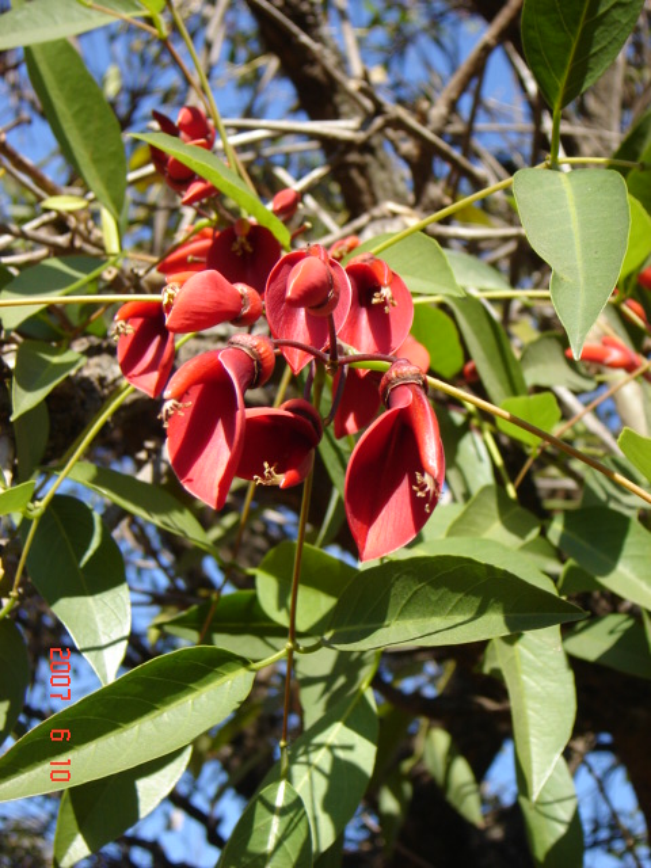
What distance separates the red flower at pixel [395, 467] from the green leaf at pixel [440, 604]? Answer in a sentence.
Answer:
Going straight from the red flower at pixel [395, 467] to the green leaf at pixel [440, 604] covers 4.1 cm.
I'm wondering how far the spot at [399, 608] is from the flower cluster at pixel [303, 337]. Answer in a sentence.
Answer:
A straight line from the flower cluster at pixel [303, 337] to the spot at [399, 608] would be 8.4 cm long.
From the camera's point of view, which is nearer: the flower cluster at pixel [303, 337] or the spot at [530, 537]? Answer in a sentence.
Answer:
Between the spot at [530, 537] and the flower cluster at pixel [303, 337], the nearer to the camera turns out to be the flower cluster at pixel [303, 337].
